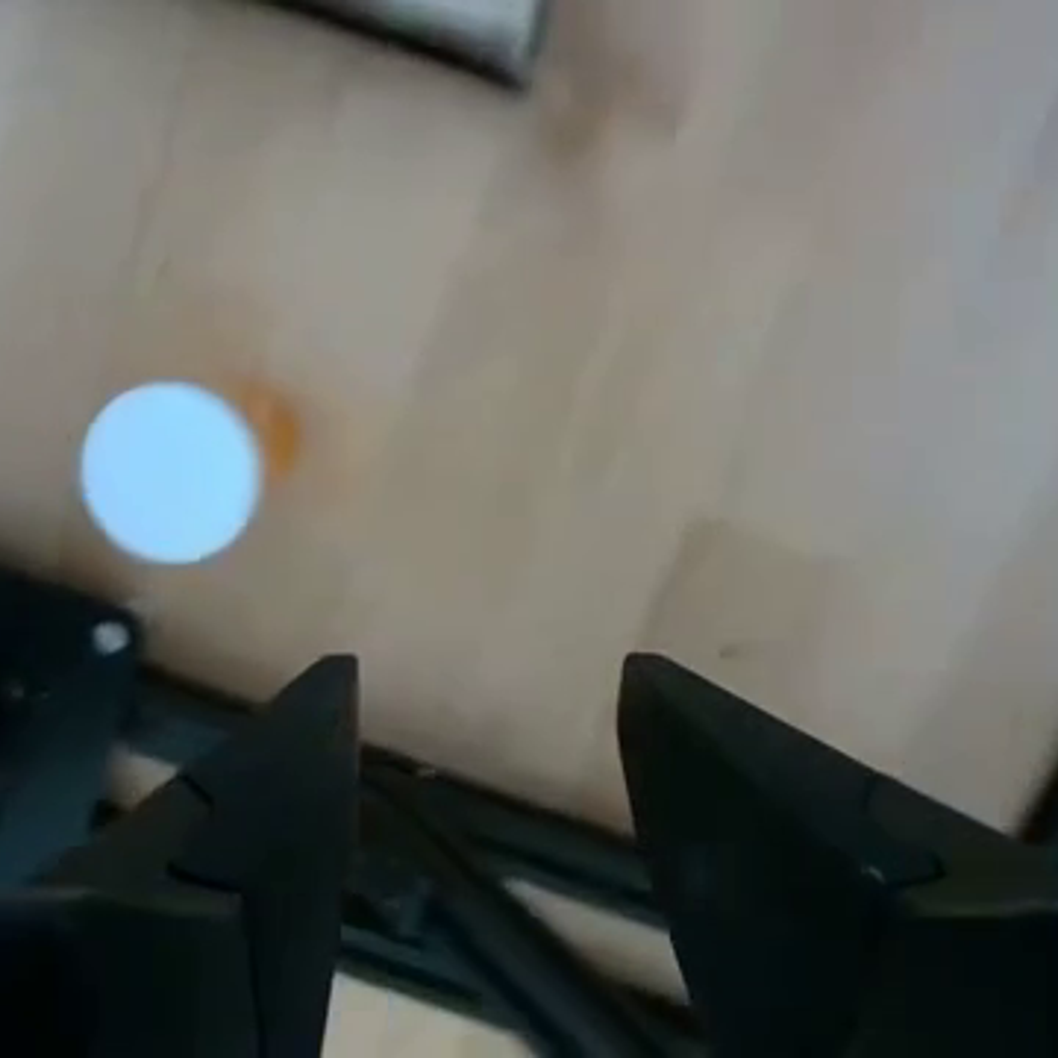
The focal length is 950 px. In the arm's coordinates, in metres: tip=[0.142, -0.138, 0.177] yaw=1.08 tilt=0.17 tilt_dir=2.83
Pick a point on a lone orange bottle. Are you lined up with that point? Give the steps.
Lone orange bottle: pixel (174, 474)
Going straight down, the gripper lands at: (449, 488)
Offset right in the picture ≈ -0.069 m
Offset up in the picture ≈ 0.012 m
Picture right, in the arm's axes = (cos(yaw), sin(yaw)) = (cos(1.08), sin(1.08)) = (0.471, 0.882)
Picture up, in the arm's axes = (-sin(yaw), cos(yaw)) = (-0.882, 0.471)
Move = offset right × picture right + offset up × picture up = -0.069 × (0.471, 0.882) + 0.012 × (-0.882, 0.471) = (-0.043, -0.055) m
Goal = tip + move = (0.142, -0.138) + (-0.043, -0.055) = (0.099, -0.193) m
Length of the move = √((-0.043)² + (-0.055)²) = 0.070 m
Lined up (within 0.02 m)? 0.070 ≥ 0.02, so no
